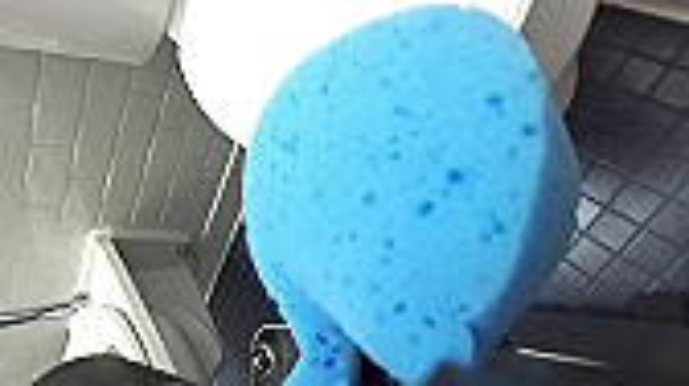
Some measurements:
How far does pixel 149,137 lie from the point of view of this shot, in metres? It's 0.904 metres away.
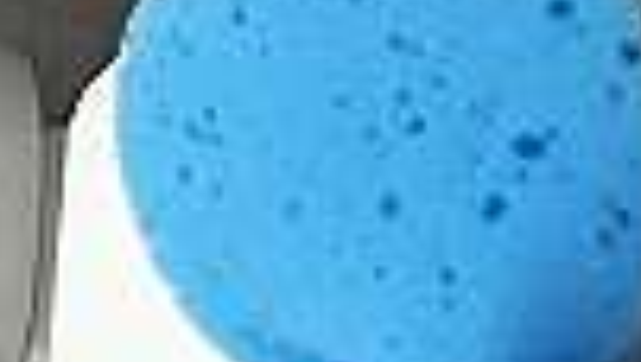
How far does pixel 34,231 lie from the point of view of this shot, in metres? It's 0.460 metres away.
